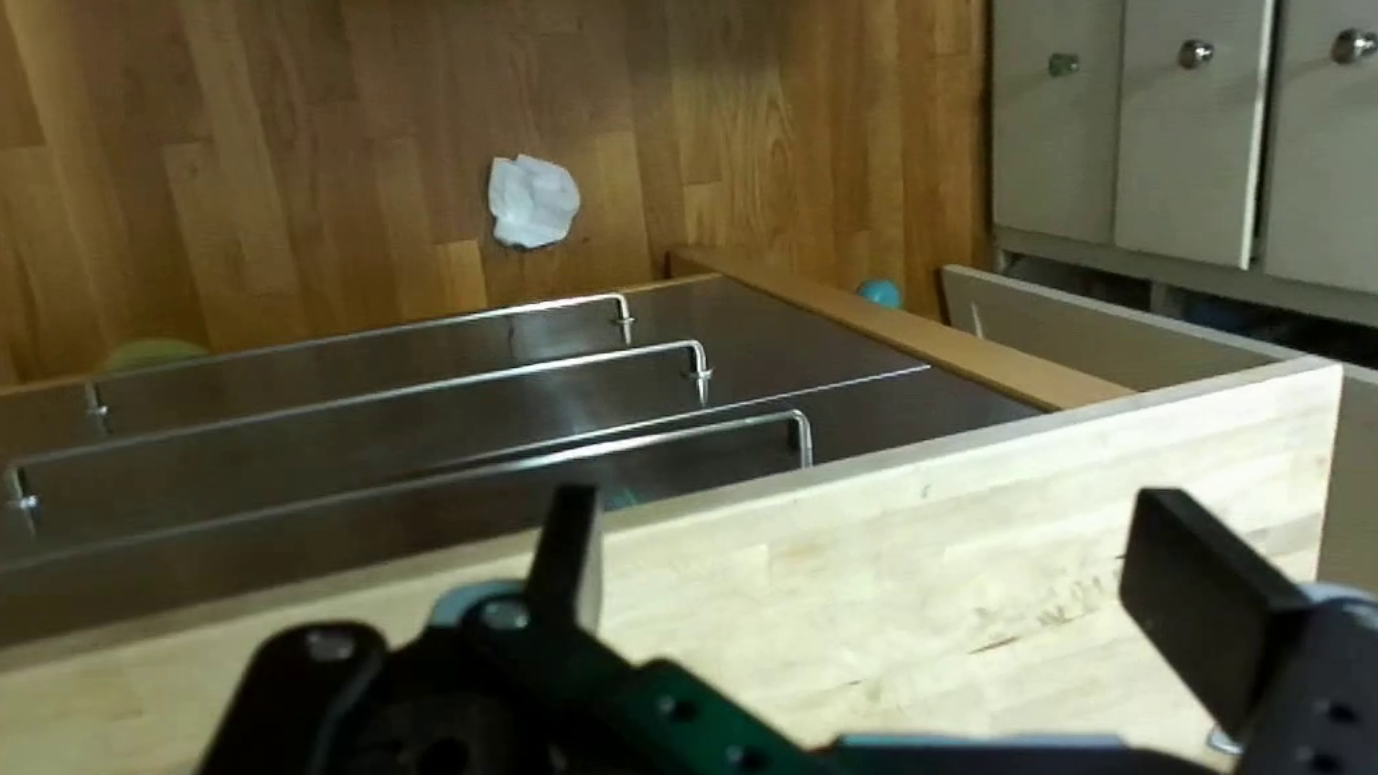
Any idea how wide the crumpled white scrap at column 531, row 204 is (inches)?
roughly 4.6 inches
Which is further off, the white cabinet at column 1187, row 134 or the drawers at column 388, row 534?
the white cabinet
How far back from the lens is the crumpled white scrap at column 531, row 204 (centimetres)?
roughly 123.7 centimetres
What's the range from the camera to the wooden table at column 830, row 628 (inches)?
roughly 19.7 inches
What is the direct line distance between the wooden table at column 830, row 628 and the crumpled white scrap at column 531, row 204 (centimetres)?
roughly 86.8 centimetres
